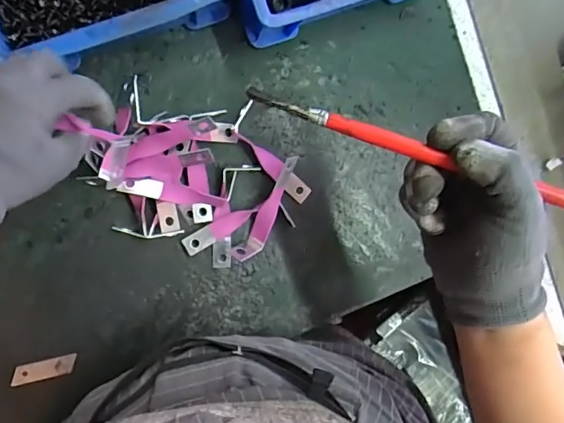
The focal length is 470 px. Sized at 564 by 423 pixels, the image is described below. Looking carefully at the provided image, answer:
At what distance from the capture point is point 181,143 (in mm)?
445

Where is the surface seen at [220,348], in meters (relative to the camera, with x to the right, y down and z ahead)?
(-0.051, 0.113, 0.386)

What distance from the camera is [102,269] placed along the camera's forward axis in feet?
1.509

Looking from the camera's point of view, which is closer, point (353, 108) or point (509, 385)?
point (509, 385)

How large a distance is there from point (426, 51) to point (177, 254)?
1.089 ft

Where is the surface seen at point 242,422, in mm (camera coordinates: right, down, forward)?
(-21, 111, 246)

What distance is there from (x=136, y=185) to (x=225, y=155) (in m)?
0.091

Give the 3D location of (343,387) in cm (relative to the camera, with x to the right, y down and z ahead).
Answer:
(5.1, 14.7, 39.4)

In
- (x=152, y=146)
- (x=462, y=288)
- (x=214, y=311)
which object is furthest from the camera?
(x=214, y=311)

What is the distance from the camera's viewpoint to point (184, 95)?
45.4 cm

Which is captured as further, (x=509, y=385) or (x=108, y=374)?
(x=108, y=374)

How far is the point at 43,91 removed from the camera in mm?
314

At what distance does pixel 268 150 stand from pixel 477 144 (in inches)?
9.67

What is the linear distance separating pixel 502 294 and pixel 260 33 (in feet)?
1.037

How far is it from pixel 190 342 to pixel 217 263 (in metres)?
0.102

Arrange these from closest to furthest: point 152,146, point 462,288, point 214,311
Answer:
point 462,288 < point 152,146 < point 214,311

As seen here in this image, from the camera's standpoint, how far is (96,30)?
14.25 inches

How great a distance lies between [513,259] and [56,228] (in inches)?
15.43

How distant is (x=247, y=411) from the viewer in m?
0.282

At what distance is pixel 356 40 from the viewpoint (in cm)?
48.2

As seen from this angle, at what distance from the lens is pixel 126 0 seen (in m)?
0.396

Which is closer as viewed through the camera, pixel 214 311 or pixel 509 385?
pixel 509 385

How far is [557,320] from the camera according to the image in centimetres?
55.3
